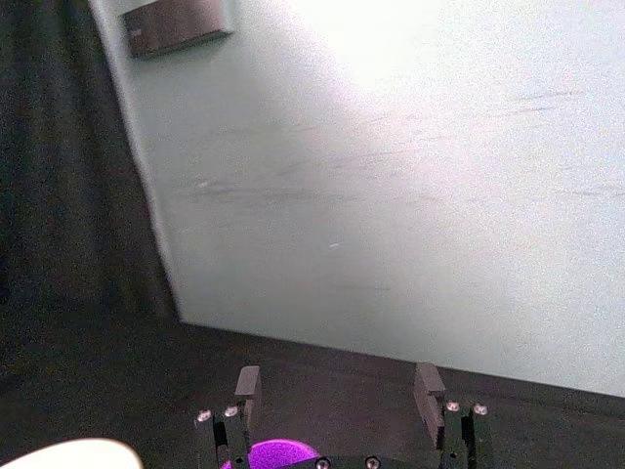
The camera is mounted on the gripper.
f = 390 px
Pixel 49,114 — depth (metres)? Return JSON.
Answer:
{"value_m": 0.831}
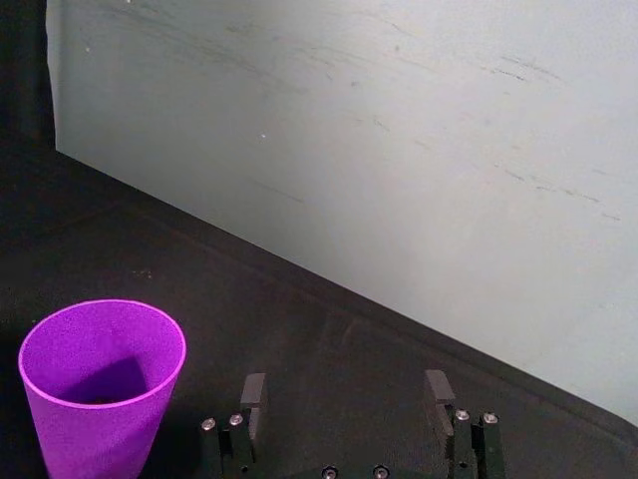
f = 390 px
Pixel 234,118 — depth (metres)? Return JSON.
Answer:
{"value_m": 0.718}
